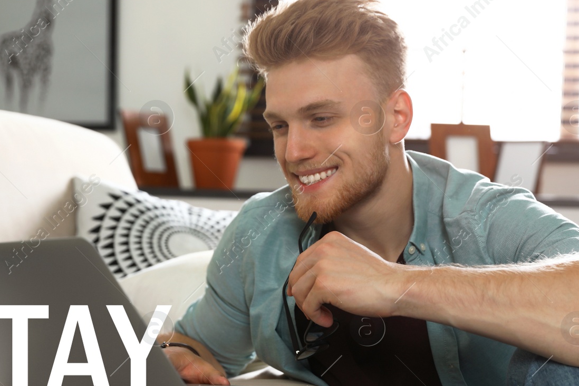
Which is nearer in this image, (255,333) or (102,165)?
(255,333)

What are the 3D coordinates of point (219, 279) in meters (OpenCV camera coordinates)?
(-0.12, 0.15, 1.22)

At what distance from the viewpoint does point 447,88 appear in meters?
2.67

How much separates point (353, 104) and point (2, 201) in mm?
756

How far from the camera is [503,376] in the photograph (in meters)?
1.10

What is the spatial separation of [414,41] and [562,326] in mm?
1913

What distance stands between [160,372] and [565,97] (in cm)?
222

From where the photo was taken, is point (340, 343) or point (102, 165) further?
point (102, 165)

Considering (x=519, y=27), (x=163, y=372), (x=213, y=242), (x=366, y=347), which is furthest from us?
(x=519, y=27)

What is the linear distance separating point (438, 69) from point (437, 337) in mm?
1754

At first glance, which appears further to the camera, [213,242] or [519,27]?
[519,27]

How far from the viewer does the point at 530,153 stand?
93.5 inches

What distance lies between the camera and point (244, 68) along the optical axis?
2789 millimetres

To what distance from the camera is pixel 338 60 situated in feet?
3.98

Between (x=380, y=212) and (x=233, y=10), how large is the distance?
5.74ft

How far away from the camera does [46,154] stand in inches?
65.6

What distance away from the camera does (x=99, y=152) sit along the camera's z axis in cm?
190

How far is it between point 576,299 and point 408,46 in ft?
2.06

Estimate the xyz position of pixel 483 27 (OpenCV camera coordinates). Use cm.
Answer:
(67, -58, 260)

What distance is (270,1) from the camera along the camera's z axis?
2.75 m

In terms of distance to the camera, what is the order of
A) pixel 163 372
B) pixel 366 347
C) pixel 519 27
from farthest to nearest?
1. pixel 519 27
2. pixel 366 347
3. pixel 163 372

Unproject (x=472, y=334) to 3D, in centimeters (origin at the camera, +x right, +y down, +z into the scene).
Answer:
(26, 20, 106)

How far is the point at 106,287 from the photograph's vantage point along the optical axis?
0.66 m
